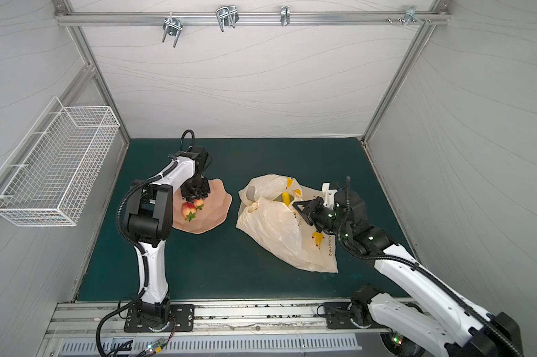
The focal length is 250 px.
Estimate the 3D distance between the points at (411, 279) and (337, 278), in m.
0.383
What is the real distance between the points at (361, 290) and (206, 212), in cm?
56.4
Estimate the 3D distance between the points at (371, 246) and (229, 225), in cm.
46.5
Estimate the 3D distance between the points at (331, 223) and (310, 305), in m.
0.312
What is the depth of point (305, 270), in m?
0.835
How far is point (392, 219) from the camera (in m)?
0.982
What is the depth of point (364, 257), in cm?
56.5
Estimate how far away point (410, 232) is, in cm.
98.8
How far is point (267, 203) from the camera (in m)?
0.778
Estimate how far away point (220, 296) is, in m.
0.797
